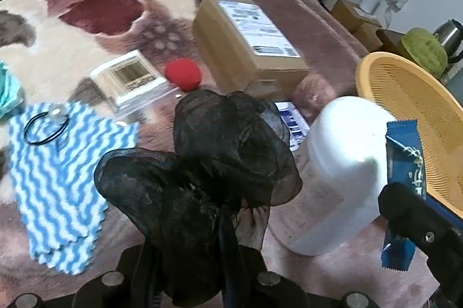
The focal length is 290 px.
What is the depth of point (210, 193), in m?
0.099
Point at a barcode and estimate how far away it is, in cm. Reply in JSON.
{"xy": [133, 80], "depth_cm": 32.9}
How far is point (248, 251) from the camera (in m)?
0.093
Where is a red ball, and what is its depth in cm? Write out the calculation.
Location: (182, 73)
Edges: (169, 81), (199, 67)
Size in the image = √((199 − 169)² + (81 − 67)²) = 33 px
Real size ≈ 4.0 cm
Distance = focal length × real size / size in the image = 290 × 4.0 / 33 = 35.2 cm
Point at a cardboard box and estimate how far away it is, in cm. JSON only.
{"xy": [244, 45], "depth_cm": 33.2}
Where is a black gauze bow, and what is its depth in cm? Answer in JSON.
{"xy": [201, 167], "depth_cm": 9.8}
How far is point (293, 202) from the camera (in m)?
0.244
